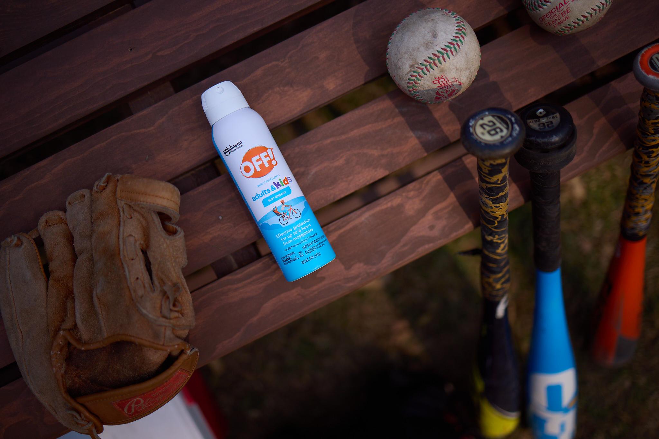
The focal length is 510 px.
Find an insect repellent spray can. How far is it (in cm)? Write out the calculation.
Pixel: (265, 182)
Opposite edges: (213, 87), (312, 270)
Size in the image = √((312 − 213)² + (270 − 87)²) = 208 px
Real size ≈ 17.0 cm
Distance from the camera = focal length × real size / size in the image = 510 × 17.0 / 208 = 41.7 cm
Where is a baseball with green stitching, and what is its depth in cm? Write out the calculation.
Pixel: (433, 55)
Opposite edges: (424, 103), (441, 8)
Size in the image = √((441 − 424)² + (103 − 8)²) = 97 px
Real size ≈ 7.5 cm
Distance from the camera = focal length × real size / size in the image = 510 × 7.5 / 97 = 39.4 cm
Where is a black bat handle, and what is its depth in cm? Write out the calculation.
Pixel: (546, 174)
Opposite edges: (546, 272), (547, 103)
Size in the image = √((547 − 546)² + (272 − 103)²) = 169 px
Real size ≈ 13.0 cm
Distance from the camera = focal length × real size / size in the image = 510 × 13.0 / 169 = 39.2 cm
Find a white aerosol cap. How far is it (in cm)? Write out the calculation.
Pixel: (222, 101)
Opposite edges: (203, 111), (240, 92)
Size in the image = √((240 − 203)² + (111 − 92)²) = 42 px
Real size ≈ 3.2 cm
Distance from the camera = focal length × real size / size in the image = 510 × 3.2 / 42 = 38.9 cm
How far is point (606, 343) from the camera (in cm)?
55.7
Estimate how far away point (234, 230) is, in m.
0.458
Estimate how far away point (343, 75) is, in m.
0.456
